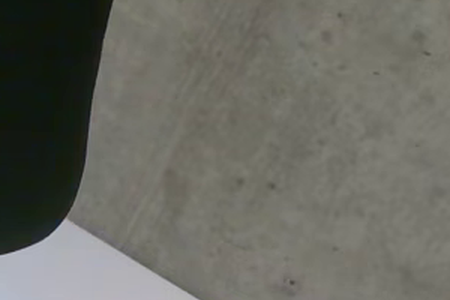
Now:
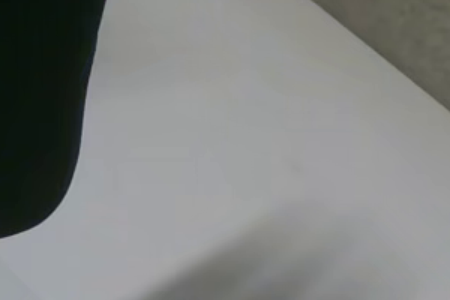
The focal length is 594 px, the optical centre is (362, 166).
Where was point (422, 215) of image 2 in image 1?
out of view
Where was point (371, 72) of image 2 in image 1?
out of view
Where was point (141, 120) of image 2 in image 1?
out of view
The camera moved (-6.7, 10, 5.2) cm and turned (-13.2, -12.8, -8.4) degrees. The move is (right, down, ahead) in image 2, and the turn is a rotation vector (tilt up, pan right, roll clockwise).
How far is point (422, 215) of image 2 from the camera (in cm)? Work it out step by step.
Same point in image 1: out of view, so can't triangulate
Depth ≈ 44.4 cm
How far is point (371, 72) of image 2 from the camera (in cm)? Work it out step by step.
Same point in image 1: out of view, so can't triangulate
Depth ≈ 64.7 cm
